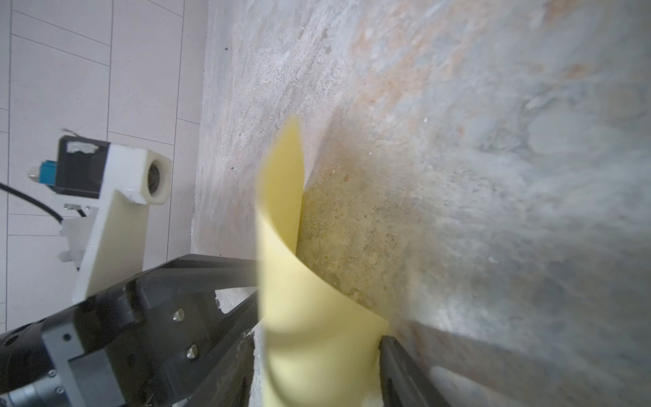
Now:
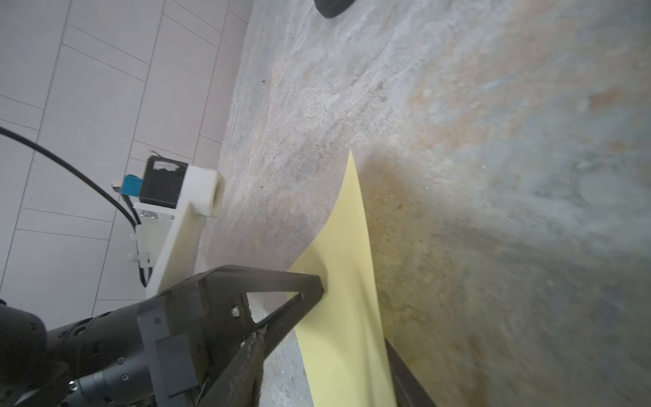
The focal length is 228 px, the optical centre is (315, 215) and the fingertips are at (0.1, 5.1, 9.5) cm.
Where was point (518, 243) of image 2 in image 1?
[460, 212]
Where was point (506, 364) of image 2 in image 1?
[446, 355]
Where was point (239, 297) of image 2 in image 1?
[191, 295]
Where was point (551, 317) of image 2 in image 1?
[492, 300]
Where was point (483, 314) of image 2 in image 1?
[424, 298]
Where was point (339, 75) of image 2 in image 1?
[288, 27]
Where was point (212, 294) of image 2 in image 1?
[146, 298]
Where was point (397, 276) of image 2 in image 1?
[345, 257]
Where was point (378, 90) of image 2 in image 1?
[323, 40]
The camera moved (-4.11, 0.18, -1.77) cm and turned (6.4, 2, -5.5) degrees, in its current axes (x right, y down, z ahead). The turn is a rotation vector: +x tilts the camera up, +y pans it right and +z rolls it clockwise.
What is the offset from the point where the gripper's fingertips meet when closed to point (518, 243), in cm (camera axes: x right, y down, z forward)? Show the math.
Same point in image 1: (460, 212)
Lens distortion: small
With the camera's turn undone = (460, 212) rotated by (-6.4, -2, 5.5) degrees = (449, 251)
Disparity in x = 449 - 518 = -69 px
Pixels from centre = 449 - 315 = 134 px
Depth = (focal length * move right - pixels from centre * move ahead) / disparity = (228 * (-4.11) - 134 * (-1.77)) / (-69) = (-937.08 - (-237.18)) / (-69) = -699.9 / (-69) = 10.1 cm
Right of the camera: about 9.1 cm
Down from the camera: about 1.1 cm
Offset = (right, down, depth) - fingertips = (9.1, 1.1, 10.1) - (0.1, 5.1, 9.5) = (9.0, -4.0, 0.6) cm
Would closing now pinch that exact spot? no
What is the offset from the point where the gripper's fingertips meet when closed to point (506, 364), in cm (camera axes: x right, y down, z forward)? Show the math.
Same point in image 1: (446, 355)
Lens distortion: small
With the camera's turn undone = (446, 355) rotated by (-6.4, -2, 5.5) degrees = (430, 402)
Disparity in x = 430 - 506 = -76 px
Pixels from centre = 430 - 315 = 115 px
Depth = (focal length * move right - pixels from centre * move ahead) / disparity = (228 * (-4.11) - 115 * (-1.77)) / (-76) = (-937.08 - (-203.55)) / (-76) = -733.53 / (-76) = 9.7 cm
Right of the camera: about 8.3 cm
Down from the camera: about 5.9 cm
Offset = (right, down, depth) - fingertips = (8.3, 5.9, 9.7) - (0.1, 5.1, 9.5) = (8.2, 0.8, 0.2) cm
Would closing now pinch that exact spot? no
